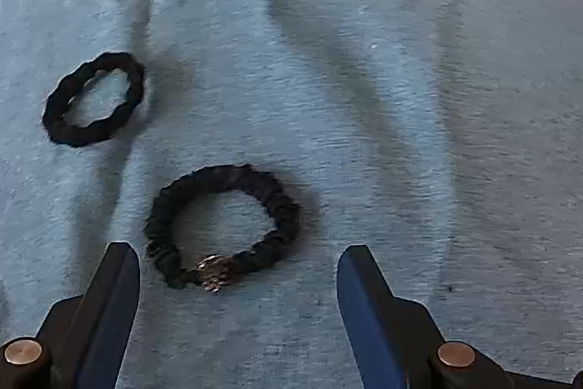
- Does the black scrunchie seen at (70, 88) have to shift right or left so it's in the horizontal middle of the photo?
= right
- Is the black scrunchie seen at (70, 88) over 3 cm wide? Yes or no?
= yes
